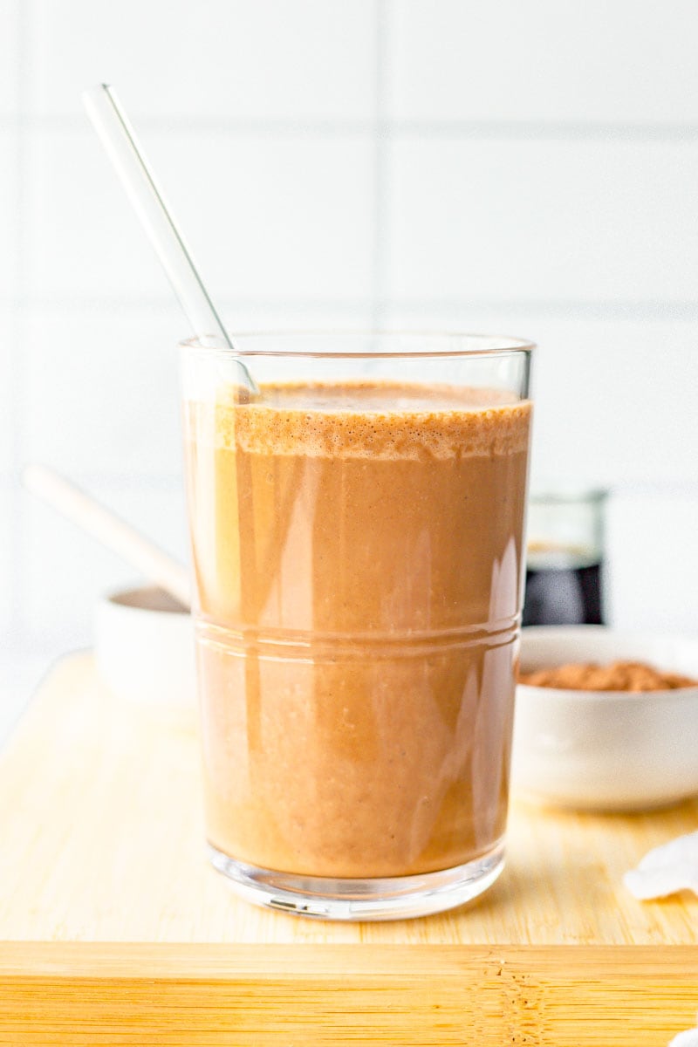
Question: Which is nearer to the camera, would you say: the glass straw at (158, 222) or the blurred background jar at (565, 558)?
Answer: The glass straw.

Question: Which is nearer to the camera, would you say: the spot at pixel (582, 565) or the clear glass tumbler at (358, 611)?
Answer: The clear glass tumbler at (358, 611).

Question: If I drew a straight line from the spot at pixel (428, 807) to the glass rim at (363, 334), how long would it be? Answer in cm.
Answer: 12.0 cm.

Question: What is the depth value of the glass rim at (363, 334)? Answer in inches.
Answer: 19.0 in.

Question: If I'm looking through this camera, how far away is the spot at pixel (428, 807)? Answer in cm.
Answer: 44.2 cm.

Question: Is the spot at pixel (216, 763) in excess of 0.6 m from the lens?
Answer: No.

